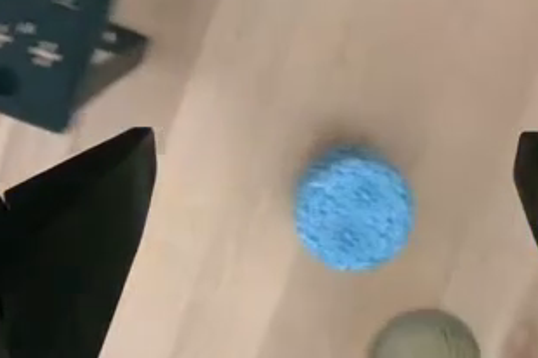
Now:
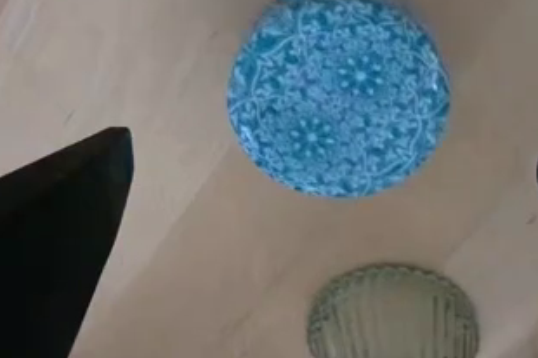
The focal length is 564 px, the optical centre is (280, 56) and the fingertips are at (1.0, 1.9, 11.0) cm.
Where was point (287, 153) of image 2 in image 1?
[334, 248]
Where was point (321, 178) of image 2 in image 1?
[357, 257]
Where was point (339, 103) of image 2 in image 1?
[357, 213]
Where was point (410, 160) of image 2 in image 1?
[402, 236]
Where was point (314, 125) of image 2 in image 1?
[346, 228]
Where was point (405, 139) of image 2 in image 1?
[397, 225]
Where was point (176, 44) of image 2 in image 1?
[253, 201]
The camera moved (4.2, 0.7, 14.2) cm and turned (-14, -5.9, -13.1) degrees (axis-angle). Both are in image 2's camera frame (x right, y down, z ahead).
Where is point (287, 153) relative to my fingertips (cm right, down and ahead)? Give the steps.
Same point in image 1: (334, 248)
Lens distortion: small
With the camera's turn undone = (334, 248) rotated by (14, 5.9, 13.1) degrees = (361, 119)
Parallax in x = 361 − 287 = 74 px
Pixels from centre = 361 − 280 = 81 px
Depth = (focal length × move right − pixels from centre × move ahead) ÷ parallax = (564 × 4.2 − 81 × 14.2) ÷ 74 = (2368.8 − 1150.2) ÷ 74 = 1218.6 ÷ 74 = 16.5 cm
Right of the camera = (x − centre x) × depth ÷ focal length = (287 − 280) × 16.5 ÷ 564 = 0.2 cm
Down from the camera = (y − centre y) × depth ÷ focal length = (153 − 56) × 16.5 ÷ 564 = 2.8 cm
From the fingertips = (right, down, depth) − fingertips = (0.2, 2.8, 16.5) − (1.0, 1.9, 11.0) = (-0.8, 0.9, 5.5) cm
Between the fingers? no
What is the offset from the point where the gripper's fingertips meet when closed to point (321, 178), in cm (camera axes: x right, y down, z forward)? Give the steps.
Same point in image 1: (357, 257)
Lens distortion: small
With the camera's turn undone = (357, 257) rotated by (14, 5.9, 13.1) degrees = (380, 132)
Parallax in x = 380 − 321 = 59 px
Pixels from centre = 380 − 280 = 100 px
Depth = (focal length × move right − pixels from centre × move ahead) ÷ parallax = (564 × 4.2 − 100 × 14.2) ÷ 59 = (2368.8 − 1420) ÷ 59 = 948.8 ÷ 59 = 16.1 cm
Right of the camera = (x − centre x) × depth ÷ focal length = (321 − 280) × 16.1 ÷ 564 = 1.2 cm
Down from the camera = (y − centre y) × depth ÷ focal length = (178 − 56) × 16.1 ÷ 564 = 3.5 cm
From the fingertips = (right, down, depth) − fingertips = (1.2, 3.5, 16.1) − (1.0, 1.9, 11.0) = (0.2, 1.6, 5.1) cm
Between the fingers? no
